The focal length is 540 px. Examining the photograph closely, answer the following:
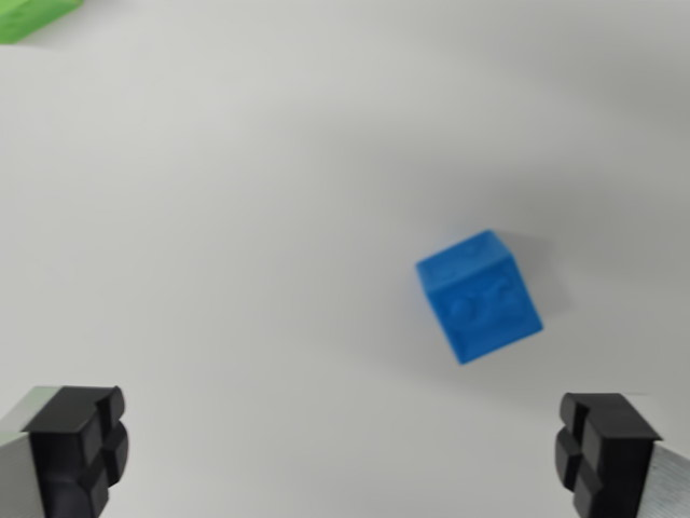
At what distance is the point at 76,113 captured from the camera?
0.331 meters

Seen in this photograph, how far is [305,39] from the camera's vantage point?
0.319 meters

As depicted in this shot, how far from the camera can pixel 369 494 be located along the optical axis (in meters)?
0.416

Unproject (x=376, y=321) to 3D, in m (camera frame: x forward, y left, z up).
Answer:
(0.374, -0.016, -0.041)

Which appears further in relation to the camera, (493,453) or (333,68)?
(493,453)

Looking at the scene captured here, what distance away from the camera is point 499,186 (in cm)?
34.6

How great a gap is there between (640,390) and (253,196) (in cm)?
30.0

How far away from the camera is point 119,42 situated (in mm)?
319

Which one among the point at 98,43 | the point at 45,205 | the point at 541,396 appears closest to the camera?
the point at 98,43

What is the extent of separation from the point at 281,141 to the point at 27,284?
0.638 feet

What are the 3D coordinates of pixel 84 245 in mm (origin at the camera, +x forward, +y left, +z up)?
(355, 174, 10)

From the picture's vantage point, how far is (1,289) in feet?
1.195

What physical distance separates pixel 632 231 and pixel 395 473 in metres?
0.238

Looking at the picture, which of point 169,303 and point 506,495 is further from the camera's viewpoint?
point 506,495

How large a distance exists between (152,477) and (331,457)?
0.440ft

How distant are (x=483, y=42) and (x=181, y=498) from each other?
1.249ft

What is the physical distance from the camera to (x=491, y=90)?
0.329 m

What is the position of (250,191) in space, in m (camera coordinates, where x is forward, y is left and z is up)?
(0.346, 0.065, 0.044)

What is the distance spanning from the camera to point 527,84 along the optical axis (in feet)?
1.075

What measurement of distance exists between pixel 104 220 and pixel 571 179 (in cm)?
29.8

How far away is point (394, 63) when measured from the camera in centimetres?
32.3

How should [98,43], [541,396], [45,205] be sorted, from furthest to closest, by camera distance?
1. [541,396]
2. [45,205]
3. [98,43]
